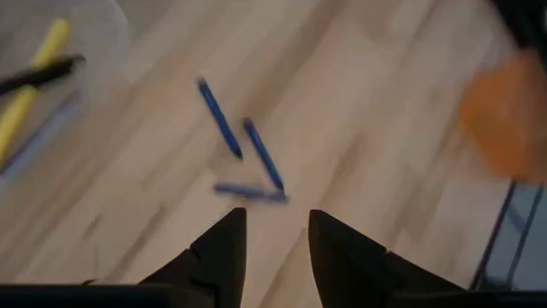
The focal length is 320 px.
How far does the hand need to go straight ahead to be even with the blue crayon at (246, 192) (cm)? Roughly 20.9 cm.
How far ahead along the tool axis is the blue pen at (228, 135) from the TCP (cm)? Roughly 21.9 cm.
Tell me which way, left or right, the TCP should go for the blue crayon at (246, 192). Left.
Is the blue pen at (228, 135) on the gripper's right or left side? Left.
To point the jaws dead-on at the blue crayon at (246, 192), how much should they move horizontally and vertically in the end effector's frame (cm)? Left by 1.9 cm, down by 7.9 cm.
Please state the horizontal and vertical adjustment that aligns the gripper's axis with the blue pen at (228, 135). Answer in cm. Left by 3.6 cm, down by 2.1 cm.
